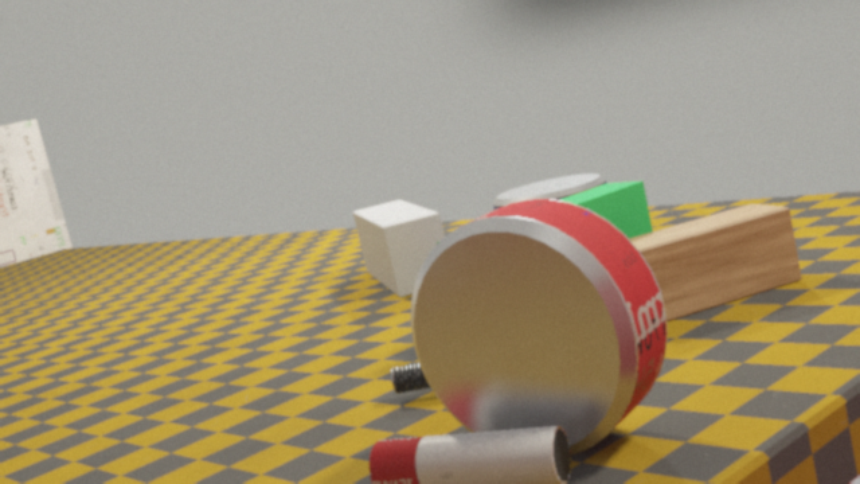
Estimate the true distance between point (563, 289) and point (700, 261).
About 18.0 cm
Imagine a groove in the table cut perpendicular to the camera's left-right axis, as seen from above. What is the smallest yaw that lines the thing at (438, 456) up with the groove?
About 66 deg
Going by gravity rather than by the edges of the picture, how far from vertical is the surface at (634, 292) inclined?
About 13 deg
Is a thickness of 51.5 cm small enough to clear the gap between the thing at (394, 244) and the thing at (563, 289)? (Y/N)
N
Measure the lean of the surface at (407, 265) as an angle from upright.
About 0 deg
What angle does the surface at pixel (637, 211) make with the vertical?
About 0 deg
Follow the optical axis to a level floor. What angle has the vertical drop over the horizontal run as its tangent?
About 9 deg
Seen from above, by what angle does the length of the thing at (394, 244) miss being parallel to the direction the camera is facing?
About 11 deg
